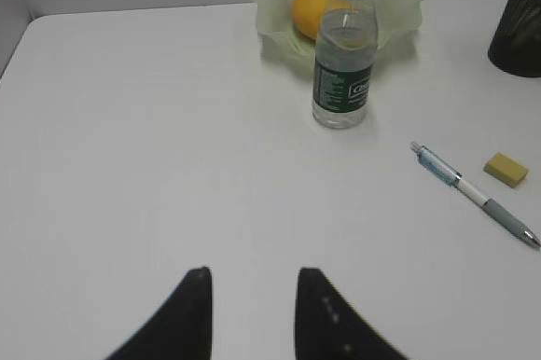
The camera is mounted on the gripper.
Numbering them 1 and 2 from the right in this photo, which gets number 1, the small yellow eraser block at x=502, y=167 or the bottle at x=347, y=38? the small yellow eraser block
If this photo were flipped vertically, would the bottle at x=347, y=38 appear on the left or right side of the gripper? right
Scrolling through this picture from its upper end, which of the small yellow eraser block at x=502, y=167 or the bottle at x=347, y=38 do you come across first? the bottle
